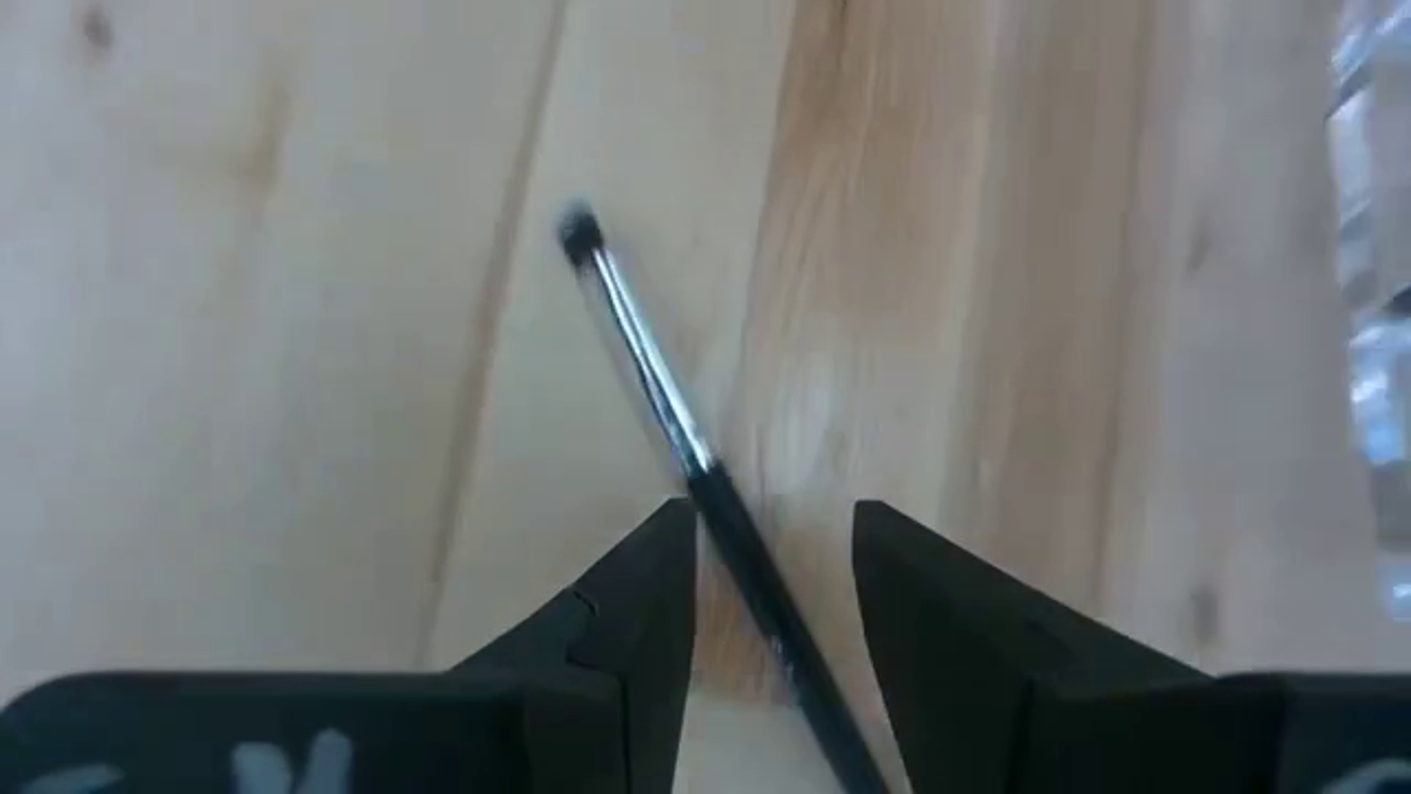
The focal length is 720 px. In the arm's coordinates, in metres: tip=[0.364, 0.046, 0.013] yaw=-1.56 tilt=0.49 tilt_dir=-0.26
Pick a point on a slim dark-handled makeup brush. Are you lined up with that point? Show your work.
Slim dark-handled makeup brush: at (717, 499)
Where the gripper would land: (746, 515)
Error right in the picture ≈ -0.006 m
Error up in the picture ≈ 0.003 m
Picture right, in the arm's axes = (cos(yaw), sin(yaw)) = (cos(-1.56), sin(-1.56)) = (0.011, -1.000)
Picture up, in the arm's axes = (-sin(yaw), cos(yaw)) = (1.000, 0.011)
Move = error right × picture right + error up × picture up = -0.006 × (0.011, -1.000) + 0.003 × (1.000, 0.011) = (0.003, 0.006) m
New position = tip + move = (0.364, 0.046) + (0.003, 0.006) = (0.367, 0.052) m
Length of the move = √(0.003² + 0.006²) = 0.007 m
Lined up (within 0.02 m)? 0.007 < 0.02, so yes
